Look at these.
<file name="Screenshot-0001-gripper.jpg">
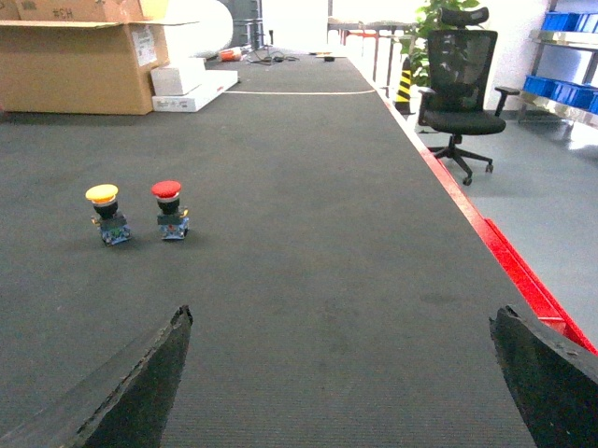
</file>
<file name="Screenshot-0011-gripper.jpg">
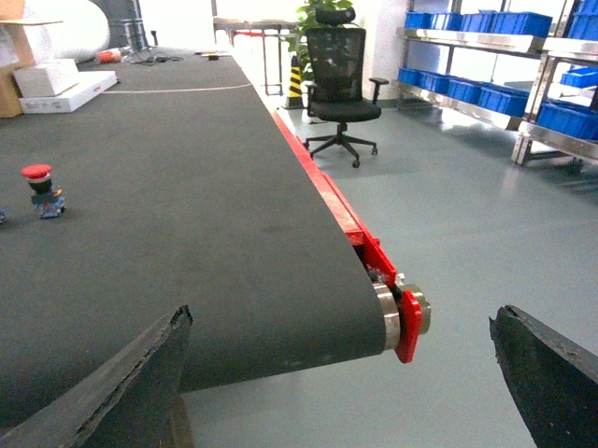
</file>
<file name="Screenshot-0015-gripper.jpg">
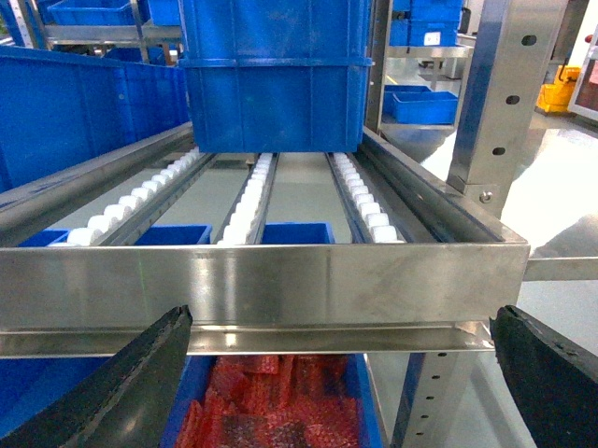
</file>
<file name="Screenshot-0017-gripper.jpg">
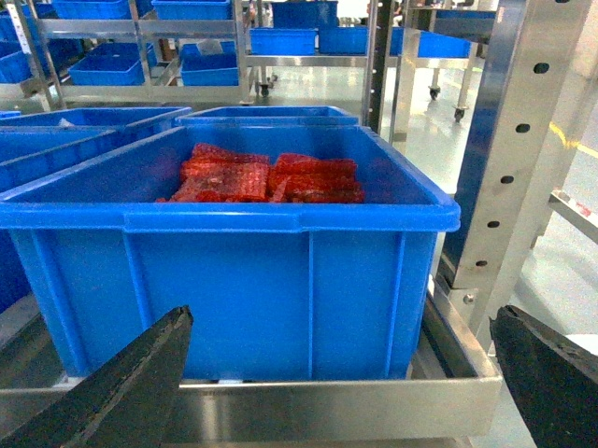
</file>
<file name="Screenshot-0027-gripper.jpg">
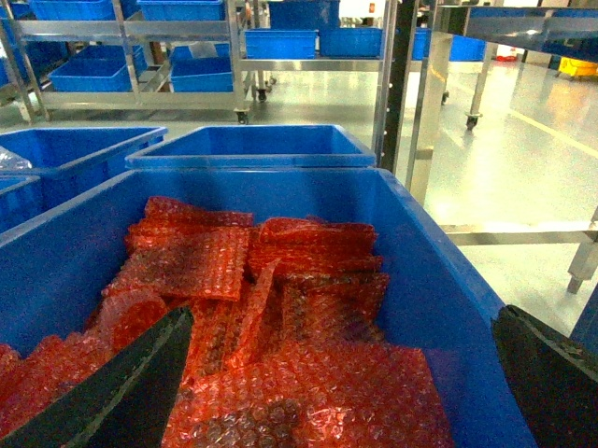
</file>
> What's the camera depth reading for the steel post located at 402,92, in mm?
Estimated at 732 millimetres.
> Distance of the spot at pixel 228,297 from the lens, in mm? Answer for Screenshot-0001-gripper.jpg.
Maybe 432 millimetres.
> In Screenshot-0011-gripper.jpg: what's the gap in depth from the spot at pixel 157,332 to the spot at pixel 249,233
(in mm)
It's 478 millimetres farther away.
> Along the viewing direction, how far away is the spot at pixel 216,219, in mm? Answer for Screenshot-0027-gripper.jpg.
472 millimetres, roughly.
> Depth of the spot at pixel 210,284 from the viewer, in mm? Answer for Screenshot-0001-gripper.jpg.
Approximately 452 millimetres.
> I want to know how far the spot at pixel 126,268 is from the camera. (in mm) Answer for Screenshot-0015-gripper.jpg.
270 millimetres, roughly.
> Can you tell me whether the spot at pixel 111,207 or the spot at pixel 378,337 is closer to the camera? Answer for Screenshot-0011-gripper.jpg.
The spot at pixel 378,337 is the nearer one.
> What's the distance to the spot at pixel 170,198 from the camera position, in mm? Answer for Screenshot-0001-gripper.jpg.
Looks like 503 millimetres.
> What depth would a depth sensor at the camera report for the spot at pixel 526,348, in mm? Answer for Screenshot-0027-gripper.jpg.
Depth: 87 millimetres.
